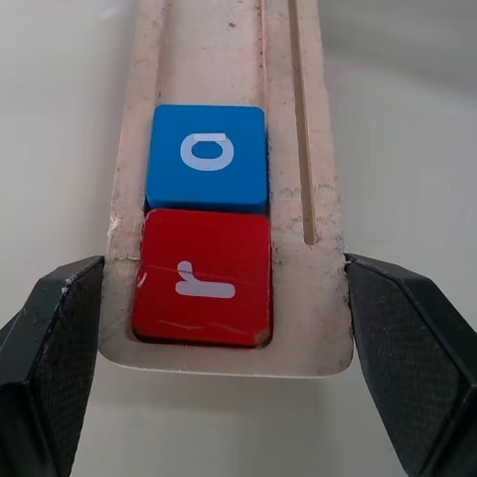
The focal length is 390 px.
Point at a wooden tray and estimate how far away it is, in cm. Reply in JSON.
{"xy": [203, 52], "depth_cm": 13.3}
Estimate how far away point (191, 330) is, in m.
0.091
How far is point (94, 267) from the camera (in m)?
0.094
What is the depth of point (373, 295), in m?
0.085
